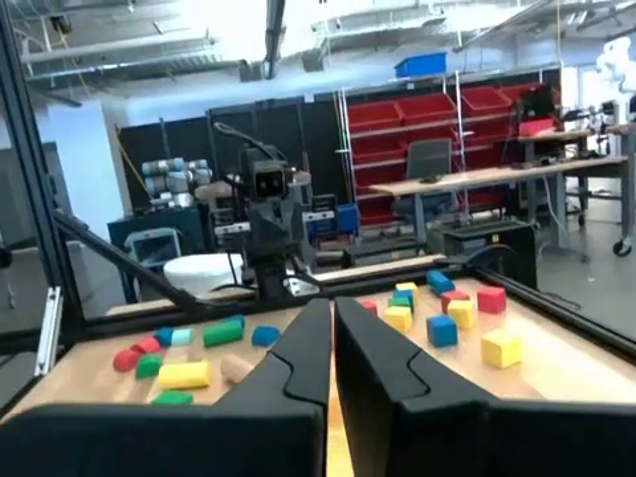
1. Is the surface at (70, 168) nearer to the point the photo was taken from than the surface at (627, 300)? Reply YES or NO.
NO
2. Relative to the camera, is the surface at (286, 379) nearer than the surface at (567, 376)? Reply YES or NO.
YES
3. What's the depth to the surface at (213, 325)? Reply in plain English.
Maybe 28.7 inches.
